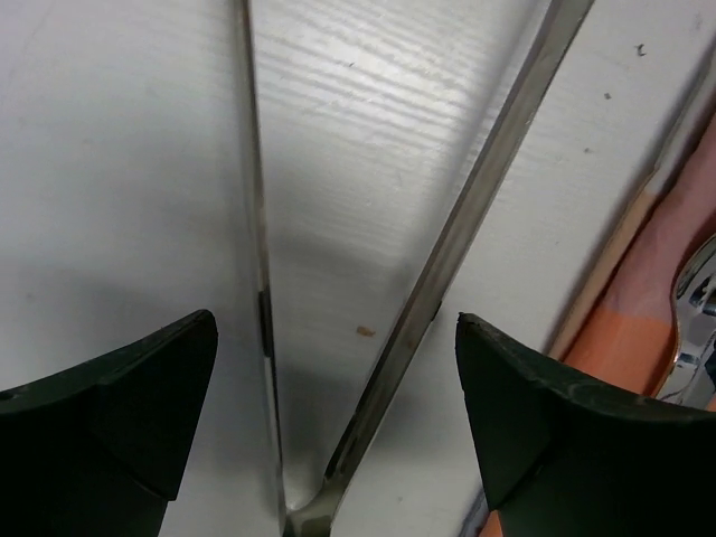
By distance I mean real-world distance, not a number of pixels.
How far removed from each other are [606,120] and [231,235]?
13.4 centimetres

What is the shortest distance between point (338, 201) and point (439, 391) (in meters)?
0.084

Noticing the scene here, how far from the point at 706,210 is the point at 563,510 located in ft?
0.431

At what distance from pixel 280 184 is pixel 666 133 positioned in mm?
136

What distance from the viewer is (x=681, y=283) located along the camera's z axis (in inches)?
6.30

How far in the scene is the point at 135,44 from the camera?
0.130 meters

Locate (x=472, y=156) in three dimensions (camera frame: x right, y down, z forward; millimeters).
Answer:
(42, -39, 148)

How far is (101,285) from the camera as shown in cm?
14.8

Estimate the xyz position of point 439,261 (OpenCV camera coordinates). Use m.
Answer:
(0.032, -0.004, 0.157)

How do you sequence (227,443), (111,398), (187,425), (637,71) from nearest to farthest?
1. (111,398)
2. (187,425)
3. (637,71)
4. (227,443)

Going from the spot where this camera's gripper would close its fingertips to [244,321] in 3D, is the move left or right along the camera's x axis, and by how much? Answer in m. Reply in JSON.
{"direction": "left", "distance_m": 0.032}

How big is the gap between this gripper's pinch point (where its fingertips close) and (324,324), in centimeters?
1.1

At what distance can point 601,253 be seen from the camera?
0.530 feet

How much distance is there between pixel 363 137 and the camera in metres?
0.143

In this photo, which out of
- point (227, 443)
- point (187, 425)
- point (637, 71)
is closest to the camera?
point (187, 425)

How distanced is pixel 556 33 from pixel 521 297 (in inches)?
3.53

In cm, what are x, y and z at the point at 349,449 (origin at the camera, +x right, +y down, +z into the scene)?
(0.0, 7.1, 17.5)

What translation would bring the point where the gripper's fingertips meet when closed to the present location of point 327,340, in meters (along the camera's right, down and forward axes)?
(-0.003, 0.008, 0.012)

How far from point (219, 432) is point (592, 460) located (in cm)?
13.9

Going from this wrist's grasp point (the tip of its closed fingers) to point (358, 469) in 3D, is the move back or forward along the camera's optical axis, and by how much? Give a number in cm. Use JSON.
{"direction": "forward", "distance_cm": 2.9}

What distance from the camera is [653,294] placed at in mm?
160

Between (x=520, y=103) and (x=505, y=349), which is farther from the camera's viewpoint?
(x=520, y=103)

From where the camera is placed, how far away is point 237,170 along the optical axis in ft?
0.467

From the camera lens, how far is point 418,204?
151 millimetres

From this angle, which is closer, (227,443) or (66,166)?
(66,166)

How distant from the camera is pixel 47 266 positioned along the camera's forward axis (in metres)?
0.145

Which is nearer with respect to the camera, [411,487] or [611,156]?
[611,156]
